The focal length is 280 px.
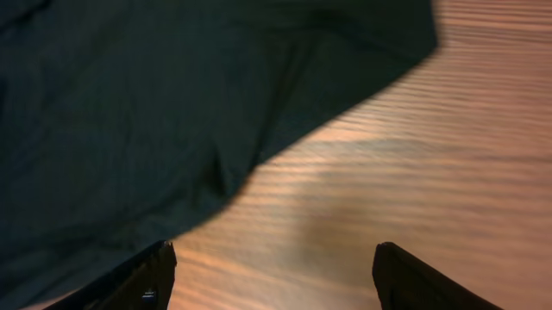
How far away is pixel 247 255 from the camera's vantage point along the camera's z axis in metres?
0.24

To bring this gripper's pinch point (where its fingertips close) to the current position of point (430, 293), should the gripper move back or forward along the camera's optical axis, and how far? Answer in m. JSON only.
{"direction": "back", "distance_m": 0.033}

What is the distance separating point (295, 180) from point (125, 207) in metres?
0.17

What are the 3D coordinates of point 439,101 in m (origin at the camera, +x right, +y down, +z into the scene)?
(0.128, -0.041, 0.214)

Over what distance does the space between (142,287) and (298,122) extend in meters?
0.18

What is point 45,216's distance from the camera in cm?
29.1

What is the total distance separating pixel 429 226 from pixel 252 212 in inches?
5.46

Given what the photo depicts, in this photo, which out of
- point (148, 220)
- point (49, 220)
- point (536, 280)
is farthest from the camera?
point (49, 220)

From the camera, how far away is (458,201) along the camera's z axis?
0.20 meters

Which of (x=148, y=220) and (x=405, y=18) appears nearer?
(x=405, y=18)

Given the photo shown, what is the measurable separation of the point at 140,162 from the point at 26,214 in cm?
15.0

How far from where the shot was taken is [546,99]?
19.8 cm

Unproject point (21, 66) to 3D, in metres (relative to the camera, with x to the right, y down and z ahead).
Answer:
(-0.288, -0.100, 0.316)

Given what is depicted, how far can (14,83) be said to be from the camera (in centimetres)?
31.7

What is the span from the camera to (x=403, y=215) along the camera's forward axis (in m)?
0.21

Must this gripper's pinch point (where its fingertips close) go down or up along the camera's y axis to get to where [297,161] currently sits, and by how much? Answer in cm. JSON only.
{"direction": "up", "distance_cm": 2.9}

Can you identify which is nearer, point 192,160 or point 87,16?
point 192,160

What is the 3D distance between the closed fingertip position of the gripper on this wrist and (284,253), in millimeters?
145

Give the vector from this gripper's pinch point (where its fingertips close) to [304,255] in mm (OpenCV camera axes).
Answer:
(25, 48, 133)

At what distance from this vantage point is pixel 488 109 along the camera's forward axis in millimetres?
206

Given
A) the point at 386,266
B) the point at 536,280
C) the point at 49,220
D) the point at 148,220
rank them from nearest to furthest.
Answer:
the point at 386,266 → the point at 536,280 → the point at 148,220 → the point at 49,220

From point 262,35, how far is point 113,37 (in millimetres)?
163

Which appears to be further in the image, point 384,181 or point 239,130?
point 239,130

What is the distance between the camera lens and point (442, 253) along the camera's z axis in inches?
8.08

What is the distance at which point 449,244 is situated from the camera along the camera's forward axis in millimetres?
205

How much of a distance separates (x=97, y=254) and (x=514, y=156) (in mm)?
367

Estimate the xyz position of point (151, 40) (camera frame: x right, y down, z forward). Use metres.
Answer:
(-0.122, -0.114, 0.279)
